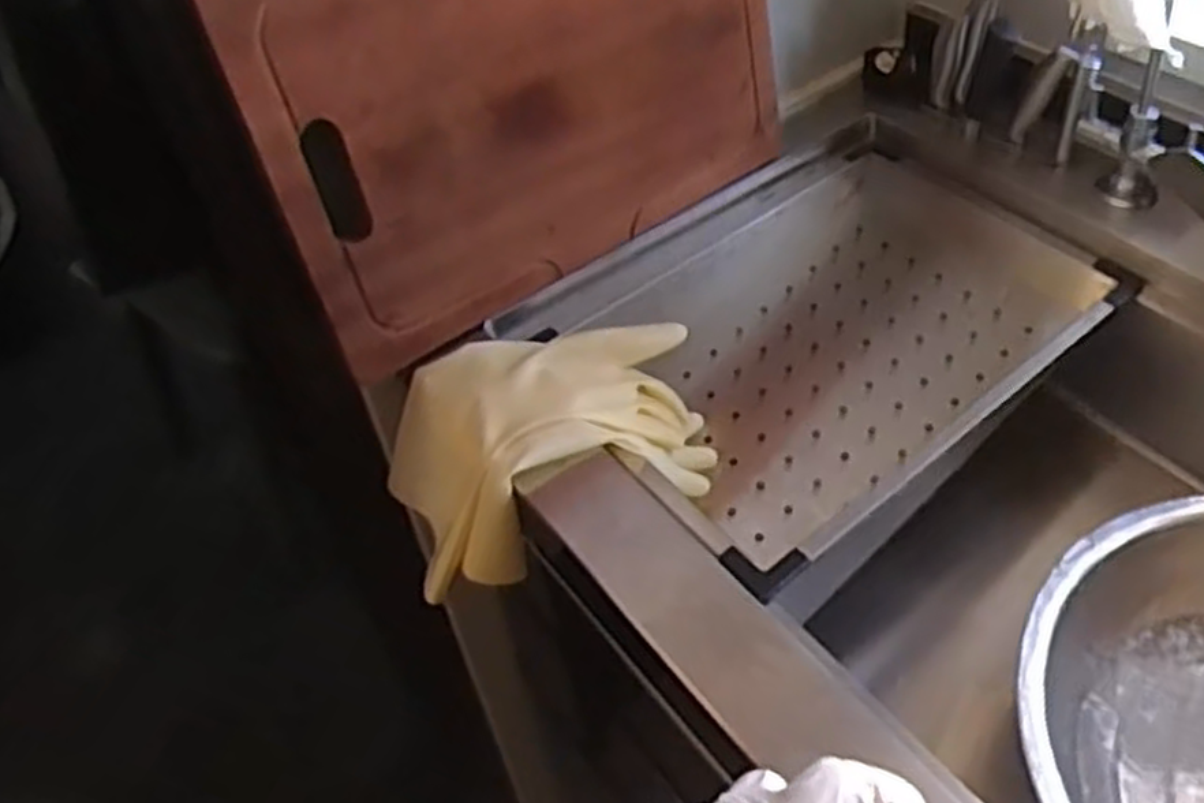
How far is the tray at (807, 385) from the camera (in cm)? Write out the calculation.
Endpoints: (707, 550), (1034, 223)
Physical size ~ 36.7 cm
Size in pixels = sqrt((1034 - 707)**2 + (550 - 223)**2) = 462 px
Focal length ~ 1020 px
Distance from the camera = focal length * physical size / size in pixels = 1020 * 36.7 / 462 = 81.0 cm
